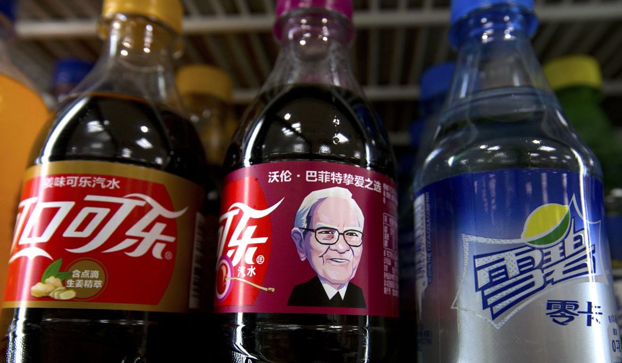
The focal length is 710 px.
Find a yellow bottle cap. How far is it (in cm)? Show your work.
Position in the image: (204, 81)
Edges: (175, 75), (233, 87)
Apparent size = √((233 - 175)² + (87 - 75)²) = 59 px
Physical size ≈ 3.0 cm
Distance from the camera = focal length × physical size / apparent size = 710 × 3.0 / 59 = 36.1 cm
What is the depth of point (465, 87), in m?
0.310
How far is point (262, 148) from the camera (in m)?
0.268
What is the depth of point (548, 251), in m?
0.245
